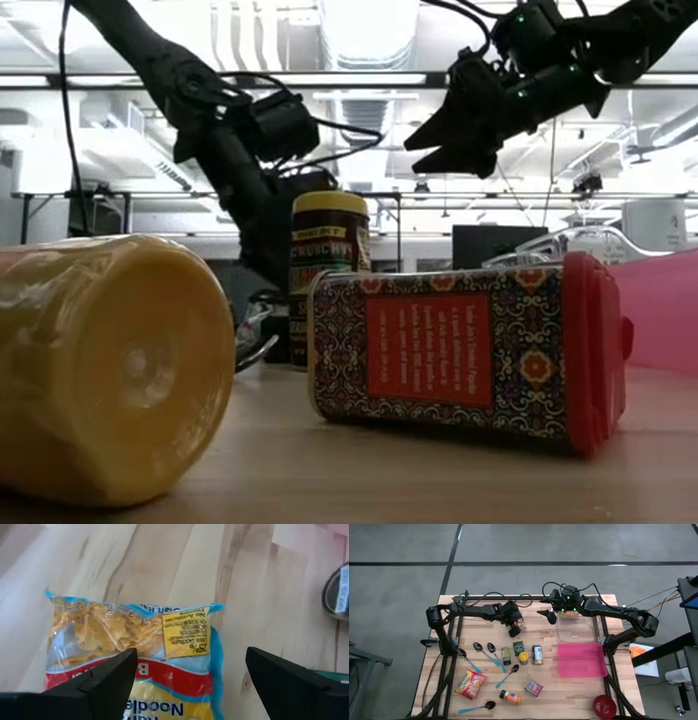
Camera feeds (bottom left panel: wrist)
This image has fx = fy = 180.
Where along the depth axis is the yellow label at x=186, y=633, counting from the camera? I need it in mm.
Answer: Around 118mm.
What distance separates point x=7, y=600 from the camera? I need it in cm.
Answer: I'd say 15.2cm.
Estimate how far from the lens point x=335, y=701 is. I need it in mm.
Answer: Somewhere near 53mm.
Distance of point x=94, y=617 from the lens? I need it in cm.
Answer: Point x=94, y=617 sits about 11.8cm away.
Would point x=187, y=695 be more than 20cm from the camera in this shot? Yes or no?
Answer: No.
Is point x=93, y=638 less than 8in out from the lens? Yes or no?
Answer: Yes.
